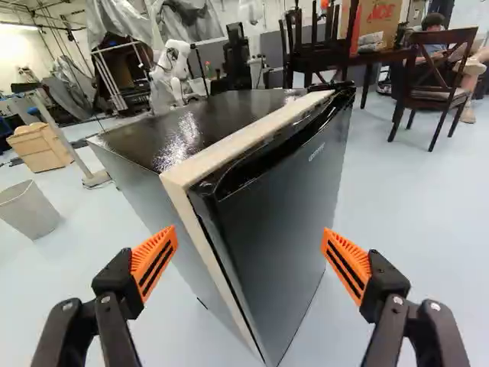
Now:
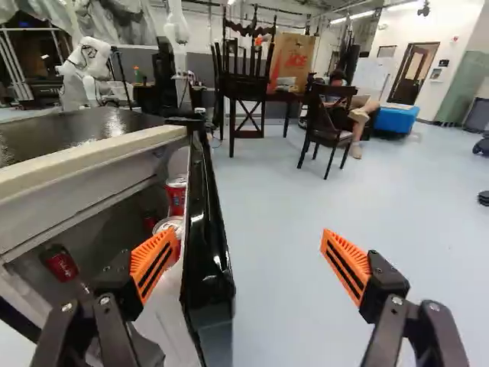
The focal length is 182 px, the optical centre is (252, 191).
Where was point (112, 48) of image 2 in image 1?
[191, 46]
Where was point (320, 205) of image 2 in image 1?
[431, 182]
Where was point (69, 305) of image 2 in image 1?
on the gripper
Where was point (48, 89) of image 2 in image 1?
[137, 98]
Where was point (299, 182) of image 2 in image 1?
[394, 157]
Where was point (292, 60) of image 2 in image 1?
[375, 13]
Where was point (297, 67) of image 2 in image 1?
[383, 20]
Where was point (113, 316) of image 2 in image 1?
on the gripper
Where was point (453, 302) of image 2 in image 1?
out of view
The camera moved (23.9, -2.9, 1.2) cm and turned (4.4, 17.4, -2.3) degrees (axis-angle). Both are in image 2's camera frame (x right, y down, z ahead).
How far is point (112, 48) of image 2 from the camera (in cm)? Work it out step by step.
Match in image 1: (191, 46)
Lens distortion: too large to triangulate
Depth ≈ 177.7 cm
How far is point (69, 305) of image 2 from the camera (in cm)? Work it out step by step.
Match in image 1: it moves with the camera, so can't triangulate
Depth ≈ 9.7 cm
